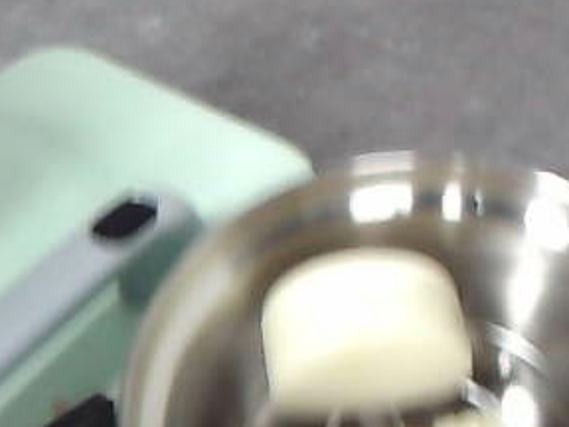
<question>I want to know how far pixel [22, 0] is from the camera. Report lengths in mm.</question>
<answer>589</answer>
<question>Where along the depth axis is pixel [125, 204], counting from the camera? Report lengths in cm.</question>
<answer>29.0</answer>
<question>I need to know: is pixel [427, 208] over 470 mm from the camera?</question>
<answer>No.</answer>
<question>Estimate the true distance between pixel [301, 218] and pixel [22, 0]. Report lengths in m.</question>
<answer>0.387</answer>
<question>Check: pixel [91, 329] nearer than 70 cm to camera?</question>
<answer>Yes.</answer>
